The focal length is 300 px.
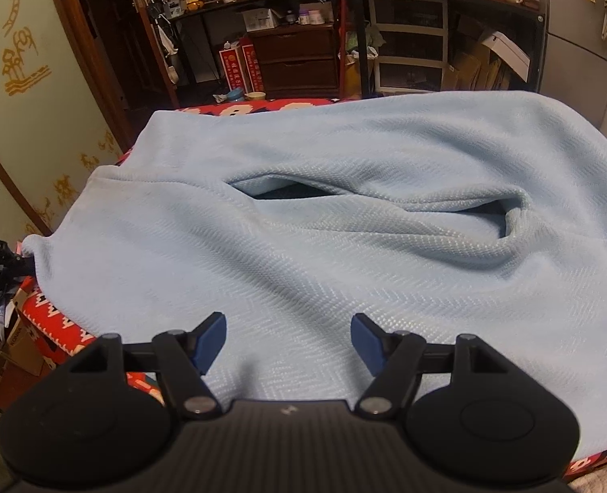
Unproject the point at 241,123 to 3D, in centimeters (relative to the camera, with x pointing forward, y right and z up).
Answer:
(48.7, -10.8, 21.5)

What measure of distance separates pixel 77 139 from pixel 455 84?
6.715 ft

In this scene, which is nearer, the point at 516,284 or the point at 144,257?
the point at 516,284

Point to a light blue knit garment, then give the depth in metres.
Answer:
(299, 264), 0.244 metres

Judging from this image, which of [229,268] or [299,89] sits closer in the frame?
[229,268]

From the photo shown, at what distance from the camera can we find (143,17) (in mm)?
1209

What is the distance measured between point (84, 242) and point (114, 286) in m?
0.120

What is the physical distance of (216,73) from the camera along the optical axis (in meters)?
2.069

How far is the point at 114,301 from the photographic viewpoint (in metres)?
0.284

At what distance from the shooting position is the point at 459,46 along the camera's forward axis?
1.286 m

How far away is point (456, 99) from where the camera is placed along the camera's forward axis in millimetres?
371

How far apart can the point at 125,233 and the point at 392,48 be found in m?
1.795

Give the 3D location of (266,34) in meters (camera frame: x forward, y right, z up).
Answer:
(1.426, -0.205, 1.239)

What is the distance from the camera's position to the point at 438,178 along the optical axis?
0.317m

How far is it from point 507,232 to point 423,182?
114mm

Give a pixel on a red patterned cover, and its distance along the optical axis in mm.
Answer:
(53, 325), 274 mm

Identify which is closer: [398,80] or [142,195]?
[142,195]

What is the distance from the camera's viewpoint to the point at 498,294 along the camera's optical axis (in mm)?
217

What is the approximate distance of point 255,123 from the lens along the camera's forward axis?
479mm
